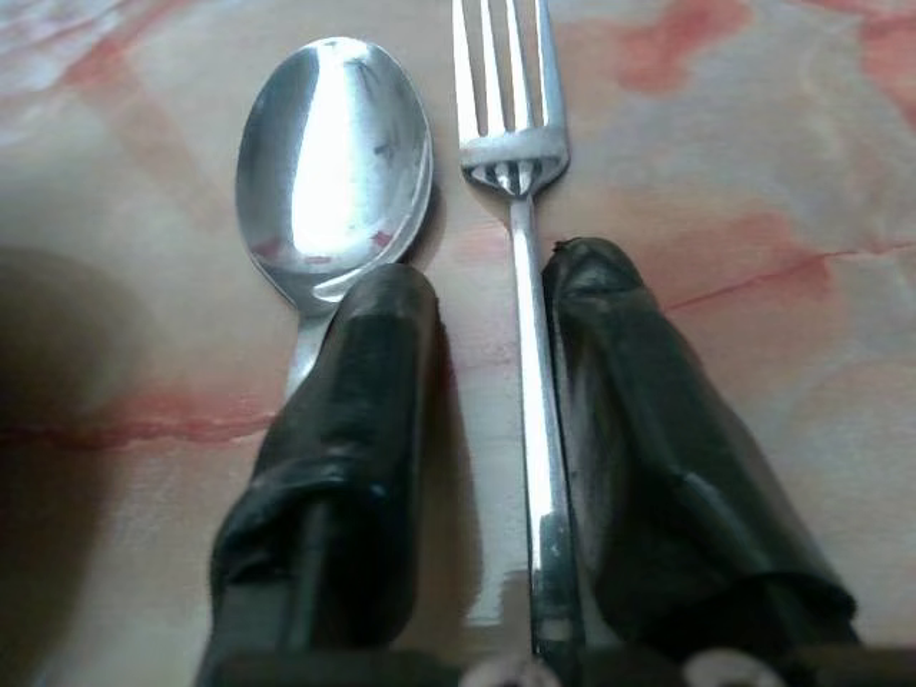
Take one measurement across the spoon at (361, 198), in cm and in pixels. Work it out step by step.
Physical size ≈ 3.9 cm
Edge pixels: (241, 234), (432, 177)
Apparent size = sqrt((432 - 241)^2 + (234 - 177)^2) = 199 px
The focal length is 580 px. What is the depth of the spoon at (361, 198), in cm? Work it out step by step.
Distance from the camera = focal length * physical size / apparent size = 580 * 3.9 / 199 = 11.4 cm
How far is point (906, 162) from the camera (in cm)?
11.2
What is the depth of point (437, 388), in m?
0.098
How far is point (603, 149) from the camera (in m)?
0.125
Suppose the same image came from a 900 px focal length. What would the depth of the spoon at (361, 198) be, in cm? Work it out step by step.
Distance from the camera = focal length * physical size / apparent size = 900 * 3.9 / 199 = 17.6 cm
